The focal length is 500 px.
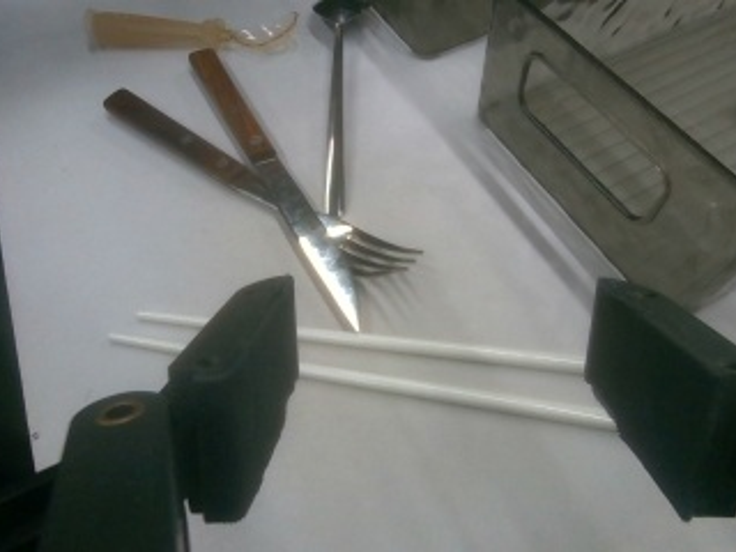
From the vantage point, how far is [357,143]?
0.266m

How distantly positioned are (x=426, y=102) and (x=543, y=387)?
6.69 inches

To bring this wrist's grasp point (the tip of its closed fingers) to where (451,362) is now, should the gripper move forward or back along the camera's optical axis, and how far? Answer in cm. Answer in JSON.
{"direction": "forward", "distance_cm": 9.0}

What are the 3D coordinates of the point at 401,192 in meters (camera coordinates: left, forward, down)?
(-0.017, 0.248, -0.042)

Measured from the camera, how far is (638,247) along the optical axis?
19.7cm

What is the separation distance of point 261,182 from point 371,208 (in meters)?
0.056

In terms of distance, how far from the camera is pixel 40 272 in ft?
0.773

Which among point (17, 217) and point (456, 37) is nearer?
point (17, 217)

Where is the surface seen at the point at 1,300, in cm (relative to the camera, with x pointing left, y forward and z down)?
(20.3, 28.8, 1.3)

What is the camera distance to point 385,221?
240mm

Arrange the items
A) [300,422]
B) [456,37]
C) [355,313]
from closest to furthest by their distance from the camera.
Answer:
[300,422] < [355,313] < [456,37]

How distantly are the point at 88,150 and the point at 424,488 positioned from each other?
24.1cm

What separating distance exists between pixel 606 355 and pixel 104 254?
22.4cm

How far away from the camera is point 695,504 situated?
69 millimetres

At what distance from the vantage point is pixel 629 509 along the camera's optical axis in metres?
0.170

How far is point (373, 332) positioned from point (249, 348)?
0.138 metres

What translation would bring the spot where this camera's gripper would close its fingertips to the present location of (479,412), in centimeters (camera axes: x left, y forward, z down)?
(-2.8, 7.9, 4.6)

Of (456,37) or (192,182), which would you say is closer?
(192,182)

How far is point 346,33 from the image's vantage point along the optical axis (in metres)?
0.315

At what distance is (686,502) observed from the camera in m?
0.070

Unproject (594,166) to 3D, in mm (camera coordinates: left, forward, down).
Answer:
(-115, 247, -56)

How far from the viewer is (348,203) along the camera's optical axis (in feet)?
0.807

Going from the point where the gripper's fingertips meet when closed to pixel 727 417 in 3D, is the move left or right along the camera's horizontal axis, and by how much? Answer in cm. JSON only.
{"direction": "right", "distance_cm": 3.3}

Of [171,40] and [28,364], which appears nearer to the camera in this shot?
[28,364]

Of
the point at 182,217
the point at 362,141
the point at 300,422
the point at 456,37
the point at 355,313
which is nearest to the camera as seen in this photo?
the point at 300,422

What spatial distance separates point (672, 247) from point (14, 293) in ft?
0.906

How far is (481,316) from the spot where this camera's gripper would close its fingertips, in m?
0.106
